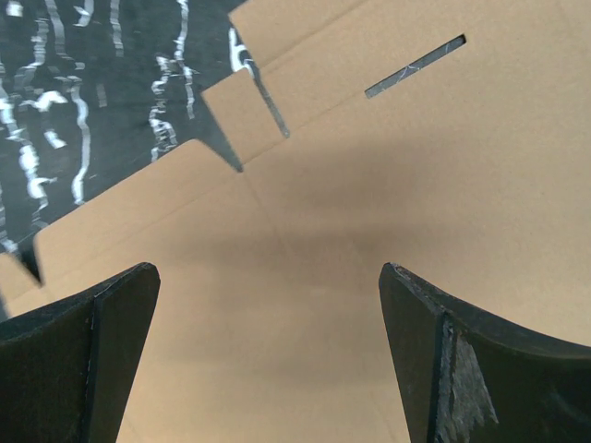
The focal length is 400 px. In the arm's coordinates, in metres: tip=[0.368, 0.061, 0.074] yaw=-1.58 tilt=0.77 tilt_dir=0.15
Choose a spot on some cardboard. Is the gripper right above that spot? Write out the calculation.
Cardboard: at (488, 177)
Where the gripper would land: (287, 246)
Error right in the picture ≈ 0.097 m
Error up in the picture ≈ 0.035 m
Picture right, in the arm's axes = (cos(yaw), sin(yaw)) = (cos(-1.58), sin(-1.58)) = (-0.009, -1.000)
Picture up, in the arm's axes = (-sin(yaw), cos(yaw)) = (1.000, -0.009)
Move = error right · picture right + error up · picture up = 0.097 · (-0.009, -1.000) + 0.035 · (1.000, -0.009) = (0.034, -0.097) m
Goal = tip + move = (0.368, 0.061) + (0.034, -0.097) = (0.402, -0.036) m
Distance to move = √(0.034² + (-0.097)²) = 0.103 m
Lined up (within 0.02 m)? 0.103 ≥ 0.02, so no
